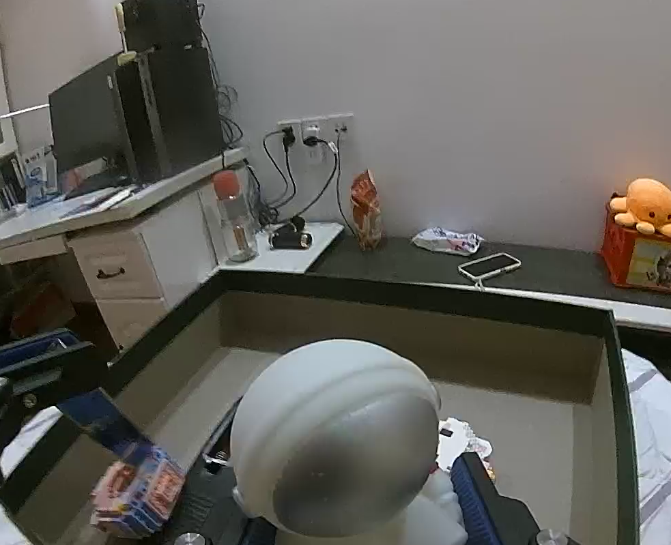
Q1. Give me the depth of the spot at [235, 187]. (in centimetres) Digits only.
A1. 109.6

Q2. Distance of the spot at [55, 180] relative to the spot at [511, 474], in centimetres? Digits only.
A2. 210.7

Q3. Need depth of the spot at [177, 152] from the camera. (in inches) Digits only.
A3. 42.9

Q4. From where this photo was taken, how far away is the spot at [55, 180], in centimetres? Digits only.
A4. 164.0

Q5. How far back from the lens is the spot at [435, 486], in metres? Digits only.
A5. 0.091

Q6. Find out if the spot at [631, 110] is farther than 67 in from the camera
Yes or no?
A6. No.

